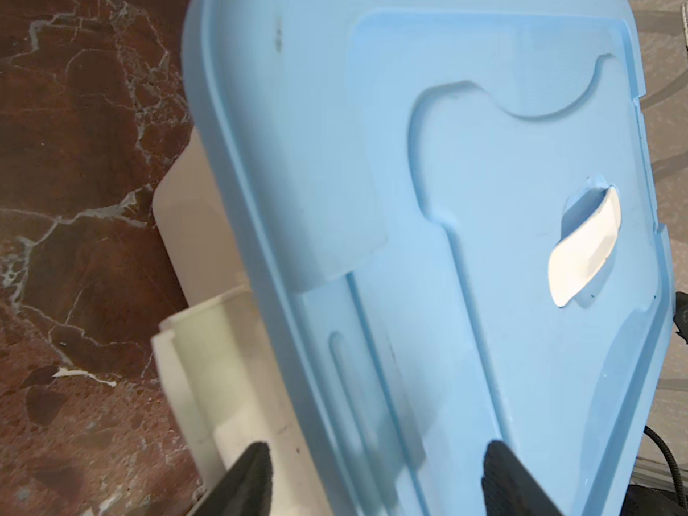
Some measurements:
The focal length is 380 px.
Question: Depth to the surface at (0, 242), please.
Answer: 19.1 centimetres or so.

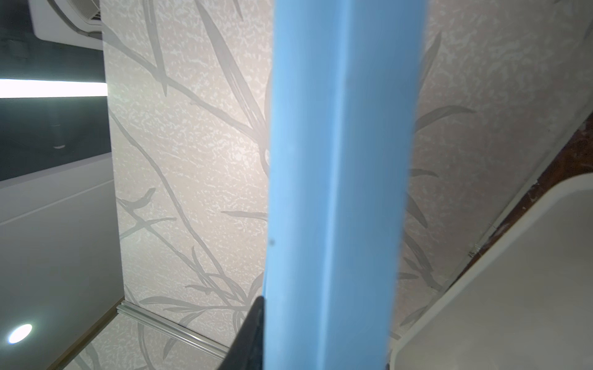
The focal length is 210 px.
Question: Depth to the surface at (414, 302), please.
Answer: 55.9 centimetres or so.

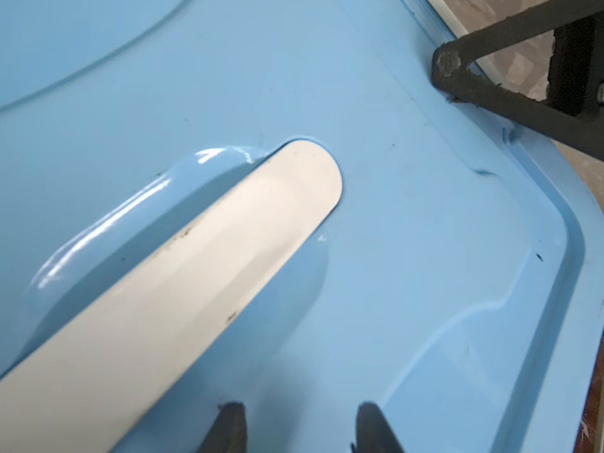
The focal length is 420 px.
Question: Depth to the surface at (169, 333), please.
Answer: 9.8 centimetres or so.

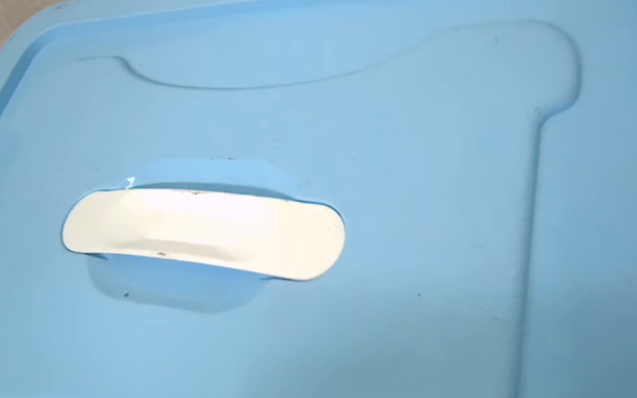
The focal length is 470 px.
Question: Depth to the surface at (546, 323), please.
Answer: 11.1 centimetres or so.

